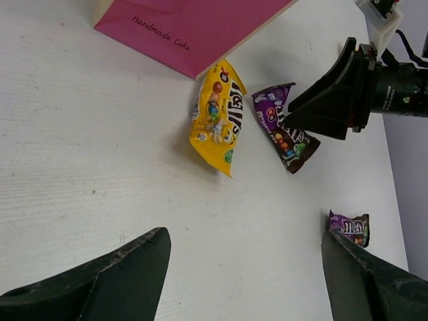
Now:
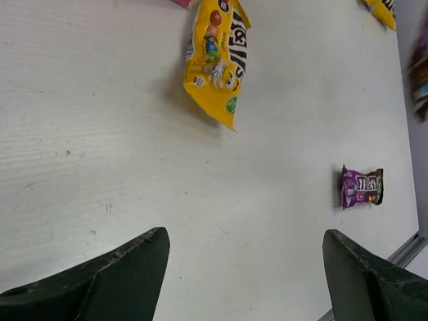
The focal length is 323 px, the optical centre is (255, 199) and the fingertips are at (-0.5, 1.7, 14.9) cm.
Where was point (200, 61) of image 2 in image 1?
[203, 120]
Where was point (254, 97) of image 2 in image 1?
[248, 151]
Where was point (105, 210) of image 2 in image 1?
[119, 240]
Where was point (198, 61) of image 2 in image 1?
[202, 121]
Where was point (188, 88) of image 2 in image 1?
[193, 142]
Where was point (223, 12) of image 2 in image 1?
[223, 83]
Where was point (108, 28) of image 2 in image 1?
[132, 96]
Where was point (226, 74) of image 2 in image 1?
[224, 131]
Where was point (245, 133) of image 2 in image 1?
[241, 180]
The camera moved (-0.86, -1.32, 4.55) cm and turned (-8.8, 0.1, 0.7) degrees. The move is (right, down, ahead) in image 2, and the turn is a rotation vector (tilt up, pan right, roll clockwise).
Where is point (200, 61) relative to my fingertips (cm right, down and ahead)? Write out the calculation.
Same point in image 1: (203, 120)
Lens distortion: small
With the camera's turn undone = (203, 120) rotated by (8.8, -0.1, -0.7) degrees = (198, 66)
Disparity in y = 66 - 61 = 5 px, too small to triangulate
Depth by eye ≈ 26.6 cm
Right of the camera ≈ -4.6 cm
Down from the camera ≈ -11.5 cm
From the fingertips = (right, down, depth) - fingertips = (-4.6, -11.5, 26.6) - (-0.5, 1.7, 14.9) = (-4.1, -13.2, 11.7) cm
Between the fingers? no
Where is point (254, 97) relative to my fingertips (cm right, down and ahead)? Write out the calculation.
Same point in image 1: (248, 151)
Lens distortion: small
With the camera's turn undone = (248, 151) rotated by (8.8, -0.1, -0.7) degrees = (246, 99)
Disparity in x = 246 - 254 = -8 px, too small to triangulate
Depth by eye ≈ 34.1 cm
Right of the camera = (x - centre x) × depth / focal length = (254 - 255) × 34.1 / 323 = -0.1 cm
Down from the camera = (y - centre y) × depth / focal length = (97 - 199) × 34.1 / 323 = -10.8 cm
From the fingertips = (right, down, depth) - fingertips = (-0.1, -10.8, 34.1) - (-0.5, 1.7, 14.9) = (0.4, -12.5, 19.2) cm
Between the fingers? no
